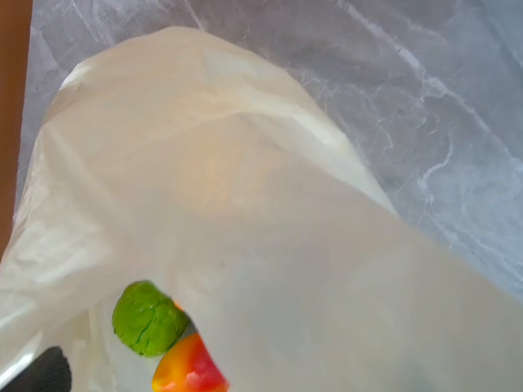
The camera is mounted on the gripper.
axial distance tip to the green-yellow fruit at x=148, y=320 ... 15.7 cm
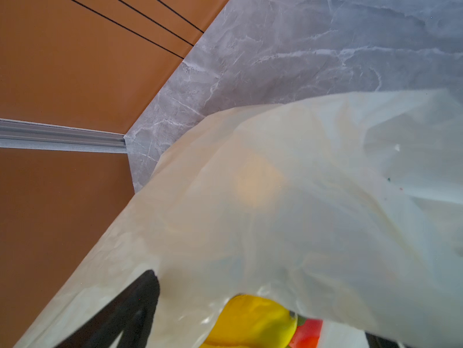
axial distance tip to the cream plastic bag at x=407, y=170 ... 10.7 cm
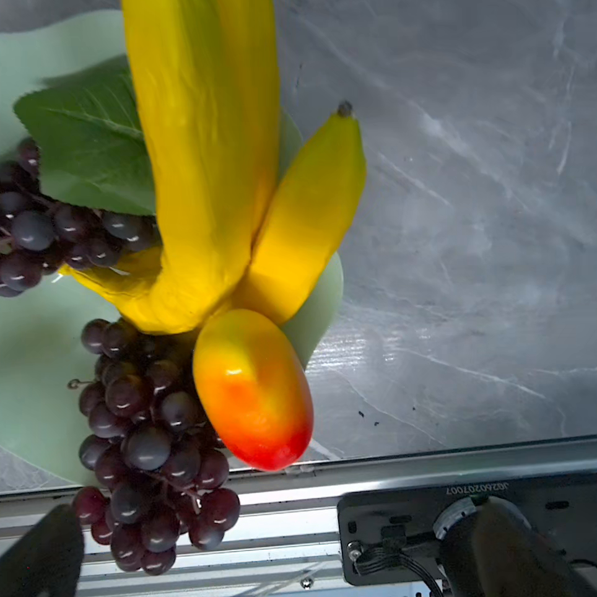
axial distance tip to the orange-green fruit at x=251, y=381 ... 6.8 cm
